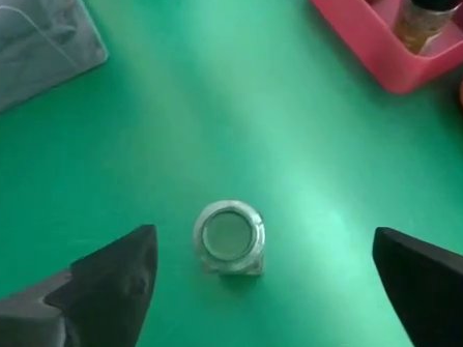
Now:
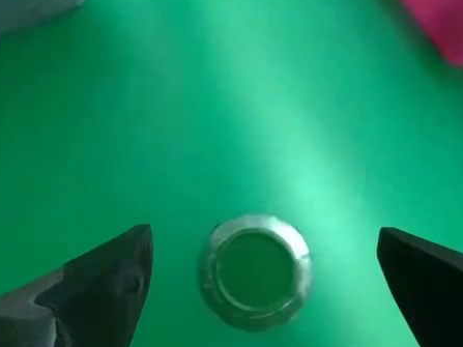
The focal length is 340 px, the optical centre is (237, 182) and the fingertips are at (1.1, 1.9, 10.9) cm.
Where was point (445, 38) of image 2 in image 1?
[380, 73]
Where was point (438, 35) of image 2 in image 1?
[375, 71]
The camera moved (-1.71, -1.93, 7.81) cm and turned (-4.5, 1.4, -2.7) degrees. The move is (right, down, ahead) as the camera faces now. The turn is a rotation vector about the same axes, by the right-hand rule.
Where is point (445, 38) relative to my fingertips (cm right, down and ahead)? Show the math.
In image 1: (380, 73)
Lens distortion: small
With the camera's turn undone = (380, 73) rotated by (4.5, -1.4, 2.7) degrees = (380, 51)
Shift in x = 380 - 445 = -65 px
Pixels from centre = 380 - 237 = 143 px
Depth = (focal length * move right - pixels from centre * move ahead) / shift = (340 * (-1.71) - 143 * 7.81) / (-65) = (-581.4 - 1116.83) / (-65) = -1698.23 / (-65) = 26.1 cm
Right of the camera ≈ 16.2 cm
Down from the camera ≈ -11.2 cm
Offset = (right, down, depth) - fingertips = (16.2, -11.2, 26.1) - (1.1, 1.9, 10.9) = (15.1, -13.1, 15.2) cm
Is that point where the fingertips would close? no
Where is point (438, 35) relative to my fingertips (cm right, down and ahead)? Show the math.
In image 1: (375, 71)
Lens distortion: small
With the camera's turn undone = (375, 71) rotated by (4.5, -1.4, 2.7) degrees = (375, 49)
Shift in x = 375 - 438 = -63 px
Pixels from centre = 375 - 237 = 138 px
Depth = (focal length * move right - pixels from centre * move ahead) / shift = (340 * (-1.71) - 138 * 7.81) / (-63) = (-581.4 - 1077.78) / (-63) = -1659.18 / (-63) = 26.3 cm
Right of the camera ≈ 15.8 cm
Down from the camera ≈ -11.5 cm
Offset = (right, down, depth) - fingertips = (15.8, -11.5, 26.3) - (1.1, 1.9, 10.9) = (14.7, -13.4, 15.4) cm
Is that point where the fingertips would close? no
